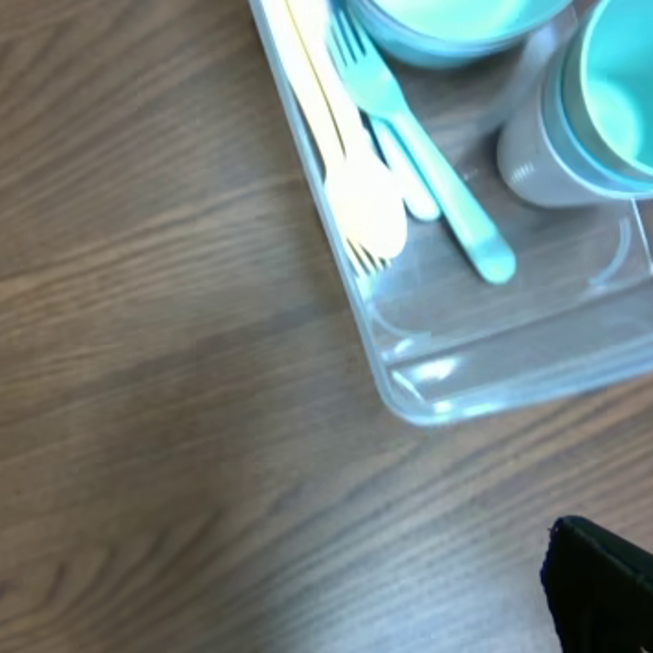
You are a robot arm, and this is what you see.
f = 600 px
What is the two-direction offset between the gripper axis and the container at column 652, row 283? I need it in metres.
right 0.210 m and down 0.046 m
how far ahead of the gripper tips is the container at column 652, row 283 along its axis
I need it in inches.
8.7 in
